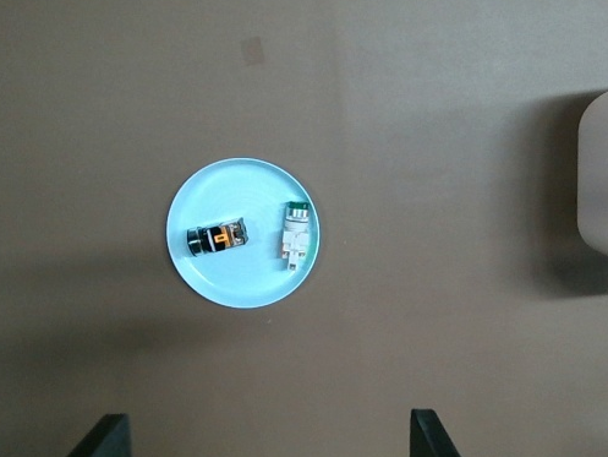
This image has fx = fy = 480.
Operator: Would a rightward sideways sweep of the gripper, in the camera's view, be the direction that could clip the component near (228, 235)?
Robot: no
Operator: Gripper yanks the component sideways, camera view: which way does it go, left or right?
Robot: right
